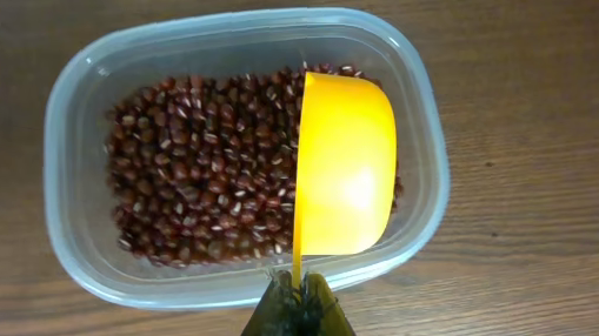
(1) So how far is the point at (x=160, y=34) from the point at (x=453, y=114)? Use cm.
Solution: Approx. 17.9cm.
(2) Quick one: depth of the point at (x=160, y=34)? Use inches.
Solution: Approx. 6.4in.
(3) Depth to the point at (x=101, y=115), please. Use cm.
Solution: Approx. 17.2cm.
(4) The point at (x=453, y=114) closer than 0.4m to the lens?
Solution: Yes.
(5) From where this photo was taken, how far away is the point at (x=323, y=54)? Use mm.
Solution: Approx. 186mm.
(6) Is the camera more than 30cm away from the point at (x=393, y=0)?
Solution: No.
